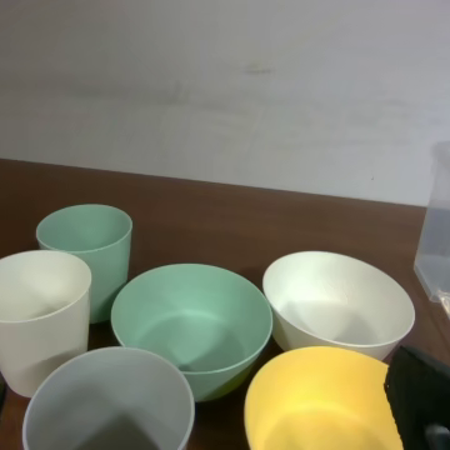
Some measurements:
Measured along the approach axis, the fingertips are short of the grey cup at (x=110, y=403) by 8.9 cm.
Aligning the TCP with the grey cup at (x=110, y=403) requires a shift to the left.
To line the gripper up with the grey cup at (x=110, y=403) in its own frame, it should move 4.9 cm to the left and 11.7 cm down.
